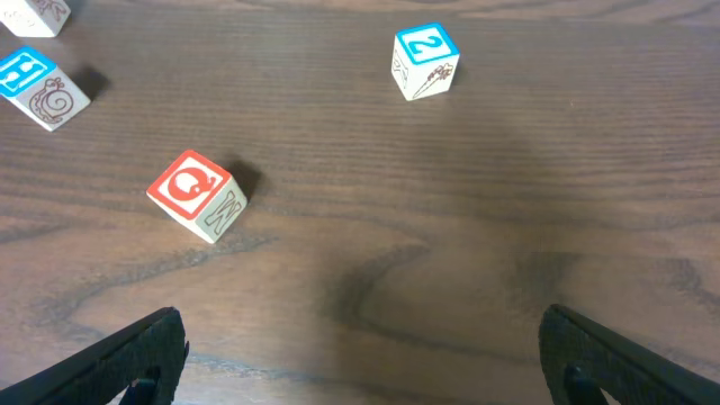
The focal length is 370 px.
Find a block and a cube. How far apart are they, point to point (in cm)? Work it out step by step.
Block: pixel (425, 54), depth ≈ 20.8 cm
Cube: pixel (38, 88), depth ≈ 20.4 cm
Offset across the image ≈ 22.0 cm
Depth offset = 20.8 − 20.4 = 0.4 cm
Distance = √(offset across the image² + depth offset²) = √(22.0² + 0.4²) = 22.0 cm
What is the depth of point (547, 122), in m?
0.225
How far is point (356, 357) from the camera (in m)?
0.168
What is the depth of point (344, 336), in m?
0.171
